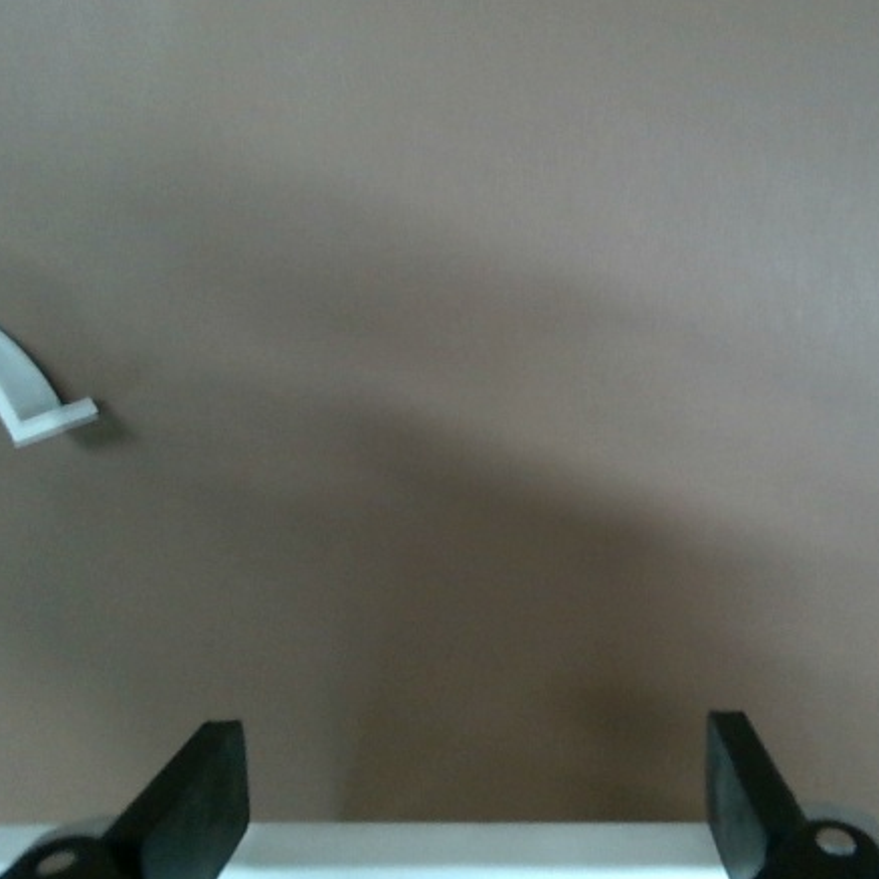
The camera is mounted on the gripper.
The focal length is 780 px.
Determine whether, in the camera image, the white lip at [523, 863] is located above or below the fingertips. below
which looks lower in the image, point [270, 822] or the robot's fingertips point [270, 822]
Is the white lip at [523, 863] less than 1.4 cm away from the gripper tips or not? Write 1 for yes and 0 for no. 0
